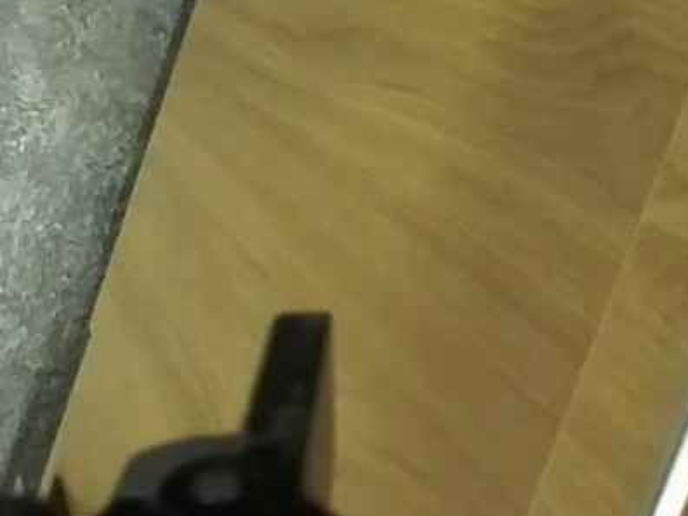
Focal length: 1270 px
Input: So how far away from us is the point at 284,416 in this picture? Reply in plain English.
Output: That's 131 mm.
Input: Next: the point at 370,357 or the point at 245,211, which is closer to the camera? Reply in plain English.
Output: Going with the point at 370,357.
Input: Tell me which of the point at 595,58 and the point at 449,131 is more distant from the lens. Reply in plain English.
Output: That's the point at 449,131.
